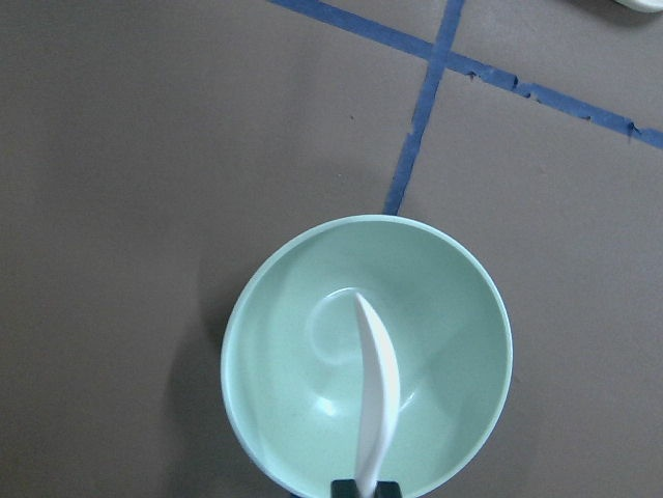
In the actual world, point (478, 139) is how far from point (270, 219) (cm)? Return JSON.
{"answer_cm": 12.7}
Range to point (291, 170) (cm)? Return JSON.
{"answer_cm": 26.3}
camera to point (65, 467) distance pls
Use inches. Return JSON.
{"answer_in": 10.0}
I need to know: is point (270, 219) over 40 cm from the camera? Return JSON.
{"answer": false}
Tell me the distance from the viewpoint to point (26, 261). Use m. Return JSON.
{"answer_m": 0.248}
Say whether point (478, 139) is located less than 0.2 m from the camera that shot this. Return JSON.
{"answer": false}
